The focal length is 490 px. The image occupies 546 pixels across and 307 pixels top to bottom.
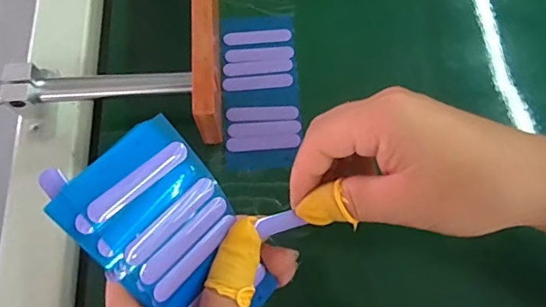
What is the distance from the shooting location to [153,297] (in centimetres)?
23.2

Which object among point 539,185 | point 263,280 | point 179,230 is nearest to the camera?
point 539,185

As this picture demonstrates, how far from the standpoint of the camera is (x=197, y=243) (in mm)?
243

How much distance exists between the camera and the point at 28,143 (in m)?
0.33

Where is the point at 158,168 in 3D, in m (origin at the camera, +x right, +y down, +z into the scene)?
(-0.053, 0.006, 0.233)

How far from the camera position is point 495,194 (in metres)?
0.22

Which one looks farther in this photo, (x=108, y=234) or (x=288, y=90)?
(x=288, y=90)

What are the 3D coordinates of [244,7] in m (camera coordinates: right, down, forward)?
(-0.022, -0.115, 0.375)

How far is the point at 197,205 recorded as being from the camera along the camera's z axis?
0.24 metres

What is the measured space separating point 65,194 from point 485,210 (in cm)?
18.2

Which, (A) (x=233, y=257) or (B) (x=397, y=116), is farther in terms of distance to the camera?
(A) (x=233, y=257)

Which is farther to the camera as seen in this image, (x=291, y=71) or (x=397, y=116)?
(x=291, y=71)

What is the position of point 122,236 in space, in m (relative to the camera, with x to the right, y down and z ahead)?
(-0.065, 0.035, 0.222)

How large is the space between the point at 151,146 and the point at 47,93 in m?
0.12

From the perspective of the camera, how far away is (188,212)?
23.9cm

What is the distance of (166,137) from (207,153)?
113 mm

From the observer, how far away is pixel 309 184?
0.852 feet

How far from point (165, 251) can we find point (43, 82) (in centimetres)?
15.5

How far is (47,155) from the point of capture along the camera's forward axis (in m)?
0.33

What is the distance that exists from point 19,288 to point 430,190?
247 millimetres

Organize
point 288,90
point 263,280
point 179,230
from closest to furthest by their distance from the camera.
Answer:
point 179,230 < point 263,280 < point 288,90

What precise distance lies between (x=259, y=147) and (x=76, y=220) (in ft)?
0.51

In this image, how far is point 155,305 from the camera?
0.23 m
